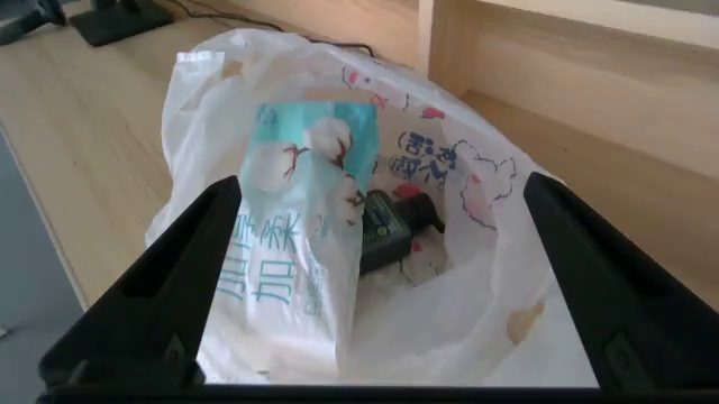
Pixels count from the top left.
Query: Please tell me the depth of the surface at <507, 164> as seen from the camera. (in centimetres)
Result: 28
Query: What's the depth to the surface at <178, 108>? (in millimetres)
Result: 273
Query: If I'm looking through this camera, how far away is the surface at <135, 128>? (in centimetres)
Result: 52
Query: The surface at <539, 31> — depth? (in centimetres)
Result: 41
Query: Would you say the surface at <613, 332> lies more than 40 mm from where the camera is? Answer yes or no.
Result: yes
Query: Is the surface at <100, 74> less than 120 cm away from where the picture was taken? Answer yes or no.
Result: yes
